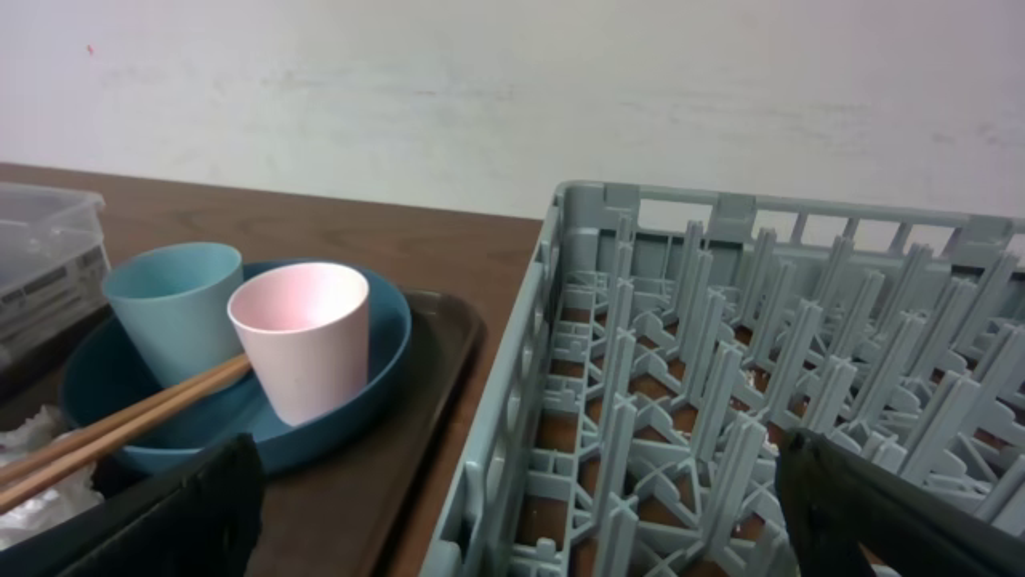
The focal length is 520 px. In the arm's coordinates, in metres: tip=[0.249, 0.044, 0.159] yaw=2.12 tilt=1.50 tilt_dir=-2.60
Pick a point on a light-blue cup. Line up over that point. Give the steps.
Light-blue cup: at (173, 305)
Going straight down, the gripper lands: below the picture
Offset right in the picture ≈ -0.187 m
Offset up in the picture ≈ 0.181 m
Picture right, in the arm's axes = (cos(yaw), sin(yaw)) = (cos(2.12), sin(2.12)) = (-0.522, 0.853)
Picture up, in the arm's axes = (-sin(yaw), cos(yaw)) = (-0.853, -0.522)
Move = offset right × picture right + offset up × picture up = -0.187 × (-0.522, 0.853) + 0.181 × (-0.853, -0.522) = (-0.057, -0.254) m
Target = tip + move = (0.249, 0.044) + (-0.057, -0.254) = (0.192, -0.210) m
Distance to move = √((-0.057)² + (-0.254)²) = 0.260 m
Lined up before the move (within 0.02 m)? 0.260 ≥ 0.02, so no
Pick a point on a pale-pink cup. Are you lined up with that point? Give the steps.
Pale-pink cup: at (301, 335)
Going straight down, the gripper lands: below the picture
Offset right in the picture ≈ -0.106 m
Offset up in the picture ≈ 0.154 m
Picture right, in the arm's axes = (cos(yaw), sin(yaw)) = (cos(2.12), sin(2.12)) = (-0.522, 0.853)
Picture up, in the arm's axes = (-sin(yaw), cos(yaw)) = (-0.853, -0.522)
Move = offset right × picture right + offset up × picture up = -0.106 × (-0.522, 0.853) + 0.154 × (-0.853, -0.522) = (-0.076, -0.171) m
Target = tip + move = (0.249, 0.044) + (-0.076, -0.171) = (0.173, -0.127) m
Distance to move = √((-0.076)² + (-0.171)²) = 0.187 m
Lined up (within 0.02 m)? 0.187 ≥ 0.02, so no
